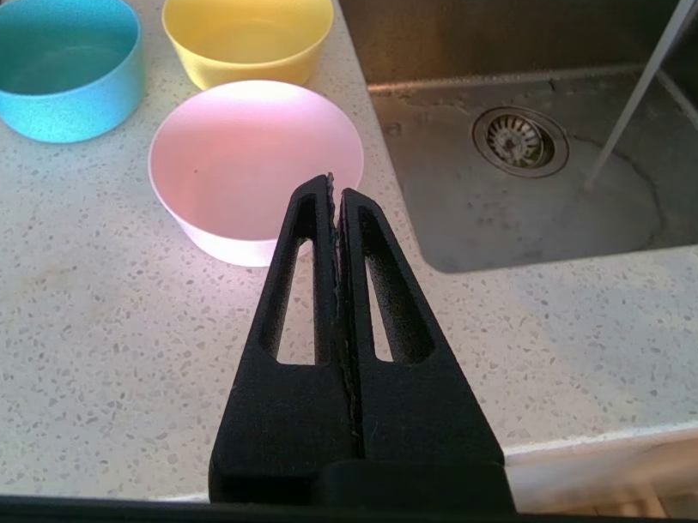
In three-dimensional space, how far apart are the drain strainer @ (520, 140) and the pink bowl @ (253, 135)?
47.7 centimetres

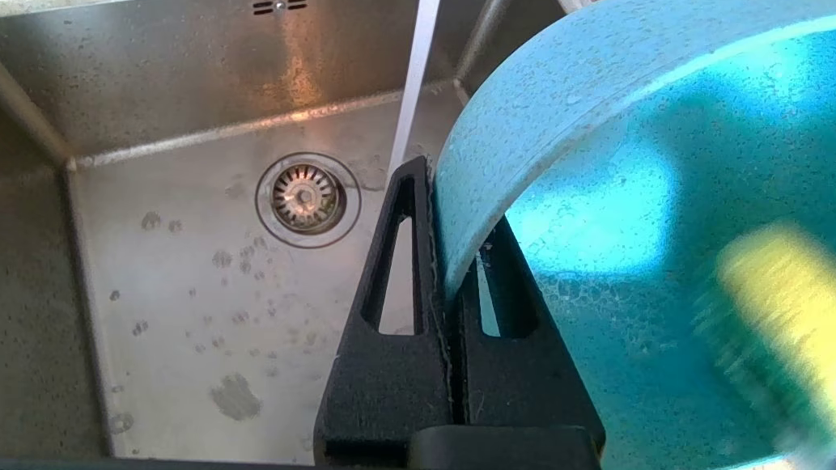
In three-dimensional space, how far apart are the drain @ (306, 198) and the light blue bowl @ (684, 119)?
51.1 centimetres

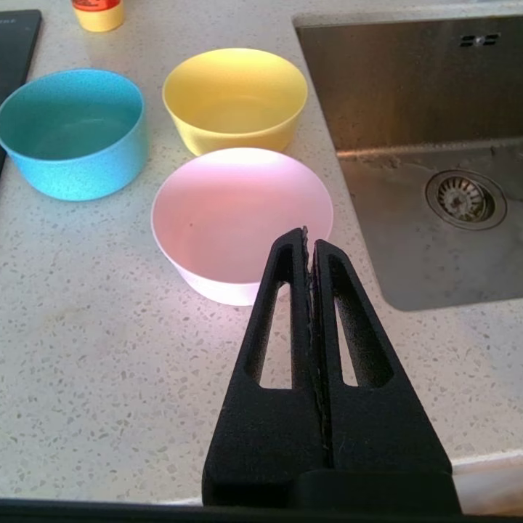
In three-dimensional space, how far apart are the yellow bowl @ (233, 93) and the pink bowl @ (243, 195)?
13.6 centimetres

